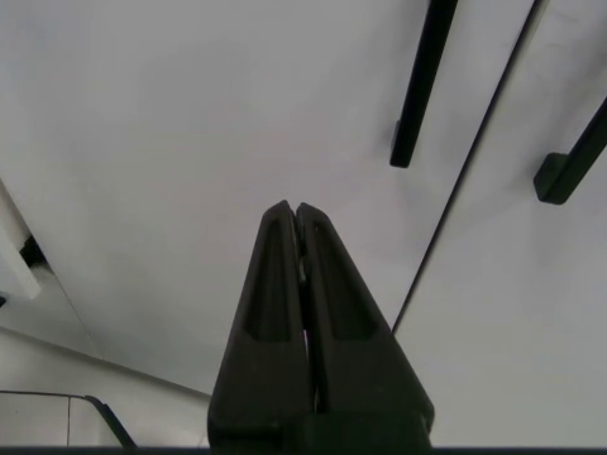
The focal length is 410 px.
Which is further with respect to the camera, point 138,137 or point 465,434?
point 465,434

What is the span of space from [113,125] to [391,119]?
0.197 m

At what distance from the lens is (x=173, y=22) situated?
0.226 m

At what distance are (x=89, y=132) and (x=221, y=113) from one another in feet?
0.388

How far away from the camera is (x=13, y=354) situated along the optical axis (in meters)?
0.700

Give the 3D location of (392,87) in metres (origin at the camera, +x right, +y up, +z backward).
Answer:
(0.047, 0.075, -0.225)

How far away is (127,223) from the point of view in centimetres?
37.1

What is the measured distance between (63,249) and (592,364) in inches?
20.10

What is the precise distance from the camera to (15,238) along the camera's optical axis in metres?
0.429

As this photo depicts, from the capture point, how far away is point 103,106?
280 millimetres

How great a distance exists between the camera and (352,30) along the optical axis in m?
0.210

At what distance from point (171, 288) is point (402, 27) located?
0.339 m

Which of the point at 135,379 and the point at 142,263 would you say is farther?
the point at 135,379

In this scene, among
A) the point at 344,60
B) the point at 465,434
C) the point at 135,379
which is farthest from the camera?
the point at 135,379

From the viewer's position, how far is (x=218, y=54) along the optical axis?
23.5cm

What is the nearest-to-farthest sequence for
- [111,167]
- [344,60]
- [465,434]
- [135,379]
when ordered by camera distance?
[344,60] < [111,167] < [465,434] < [135,379]

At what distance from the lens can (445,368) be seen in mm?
400

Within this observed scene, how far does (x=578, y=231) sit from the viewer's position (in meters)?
0.263

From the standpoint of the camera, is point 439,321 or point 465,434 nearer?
point 439,321

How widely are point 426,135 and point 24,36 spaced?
0.264 metres

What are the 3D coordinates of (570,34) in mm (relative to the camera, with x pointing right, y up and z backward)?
(118, 86, -192)

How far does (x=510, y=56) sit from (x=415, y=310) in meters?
0.209

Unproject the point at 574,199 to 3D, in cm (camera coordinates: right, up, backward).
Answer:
(15.4, 1.6, -24.8)
